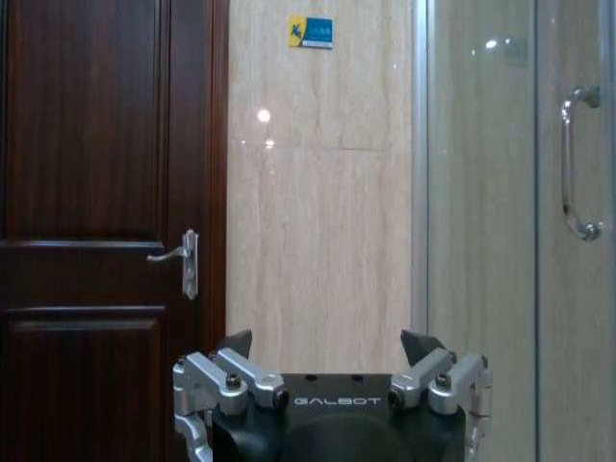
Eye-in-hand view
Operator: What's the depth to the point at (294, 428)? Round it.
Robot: 12 cm from the camera.
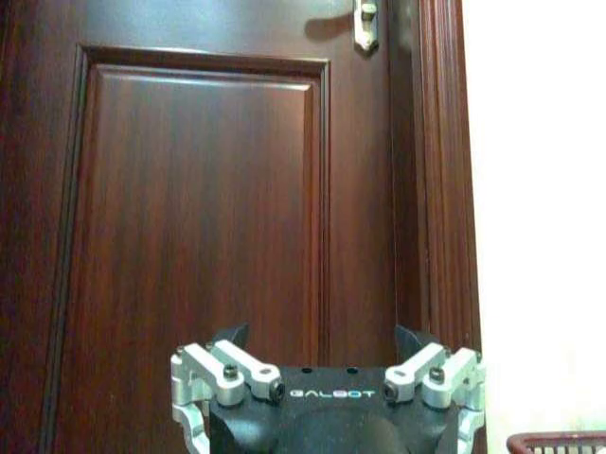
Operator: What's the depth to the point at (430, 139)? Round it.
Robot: 46 cm from the camera.
